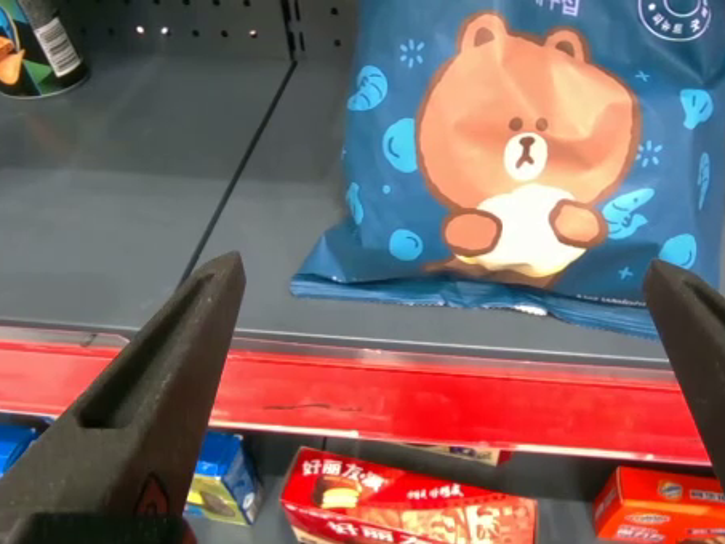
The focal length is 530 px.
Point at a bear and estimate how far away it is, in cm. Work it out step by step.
Position in the image: (541, 144)
Endpoints: (495, 280), (549, 33)
Apparent size = √((549 − 495)² + (280 − 33)²) = 253 px
True size ≈ 8.6 cm
Depth = focal length × true size ÷ apparent size = 530 × 8.6 ÷ 253 = 18.0 cm
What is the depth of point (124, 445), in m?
0.07
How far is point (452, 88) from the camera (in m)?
0.17
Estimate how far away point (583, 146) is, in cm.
17.4
